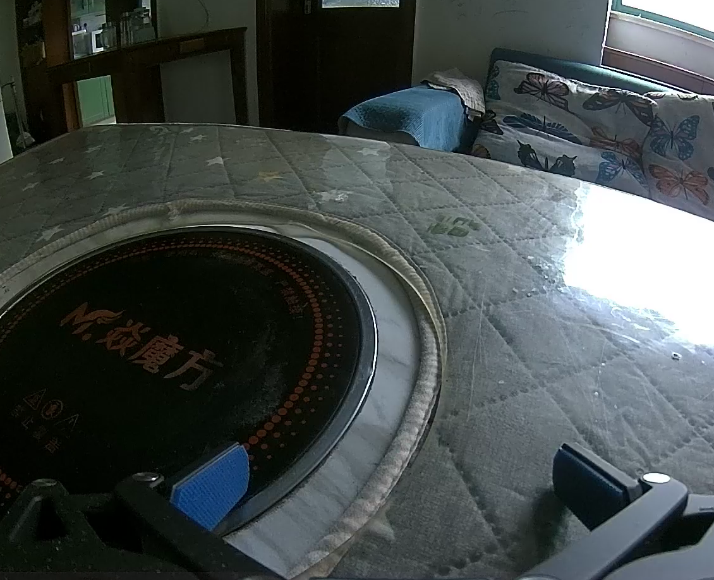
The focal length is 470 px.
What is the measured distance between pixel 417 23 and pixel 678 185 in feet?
3.998

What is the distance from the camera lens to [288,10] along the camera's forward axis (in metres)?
2.173

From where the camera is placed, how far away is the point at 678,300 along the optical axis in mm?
233

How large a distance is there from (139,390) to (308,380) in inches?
2.92

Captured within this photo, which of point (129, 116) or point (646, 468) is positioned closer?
point (646, 468)

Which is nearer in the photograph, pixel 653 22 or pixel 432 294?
pixel 432 294

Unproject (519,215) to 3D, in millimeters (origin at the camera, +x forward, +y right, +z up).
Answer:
(322, 116, 55)

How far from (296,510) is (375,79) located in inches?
89.59

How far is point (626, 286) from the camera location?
245mm

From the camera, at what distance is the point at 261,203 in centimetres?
33.4

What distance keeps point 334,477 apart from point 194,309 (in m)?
0.124

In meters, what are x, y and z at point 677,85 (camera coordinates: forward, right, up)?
(1.459, 1.272, 0.888)

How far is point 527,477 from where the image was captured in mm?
142

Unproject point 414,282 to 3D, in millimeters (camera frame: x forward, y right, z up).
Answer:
(241, 30, 4)

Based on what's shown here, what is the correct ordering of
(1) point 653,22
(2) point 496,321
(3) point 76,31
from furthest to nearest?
(3) point 76,31
(1) point 653,22
(2) point 496,321

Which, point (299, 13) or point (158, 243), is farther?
point (299, 13)

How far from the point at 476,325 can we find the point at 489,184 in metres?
0.198

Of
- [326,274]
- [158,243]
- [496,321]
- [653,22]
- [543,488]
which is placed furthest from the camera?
[653,22]

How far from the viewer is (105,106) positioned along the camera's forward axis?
3395mm

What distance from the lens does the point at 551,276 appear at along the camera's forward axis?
9.92 inches

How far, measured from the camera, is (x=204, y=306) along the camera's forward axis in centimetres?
23.3

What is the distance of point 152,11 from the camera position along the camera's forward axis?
7.645 ft

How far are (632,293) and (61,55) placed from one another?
15.317 ft
